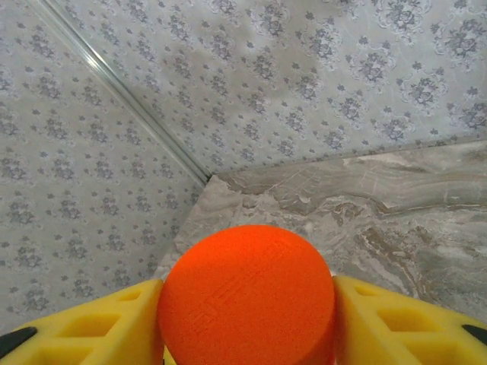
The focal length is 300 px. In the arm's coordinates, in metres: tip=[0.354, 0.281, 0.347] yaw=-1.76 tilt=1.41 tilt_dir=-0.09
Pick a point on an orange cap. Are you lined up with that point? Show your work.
Orange cap: at (247, 298)
Going straight down, the gripper lands at: (247, 295)
Error right in the image ≈ 0.007 m
Error up in the image ≈ -0.009 m
Image right, in the arm's axes = (cos(yaw), sin(yaw)) = (cos(-1.76), sin(-1.76)) = (-0.188, -0.982)
Image up, in the arm's axes = (-sin(yaw), cos(yaw)) = (0.982, -0.188)
Move = error right × image right + error up × image up = 0.007 × (-0.188, -0.982) + (-0.009) × (0.982, -0.188) = (-0.010, -0.005) m
Goal = tip + move = (0.354, 0.281) + (-0.010, -0.005) = (0.344, 0.276) m
Distance to move = √((-0.010)² + (-0.005)²) = 0.011 m
Lined up (within 0.02 m)? 0.011 < 0.02, so yes
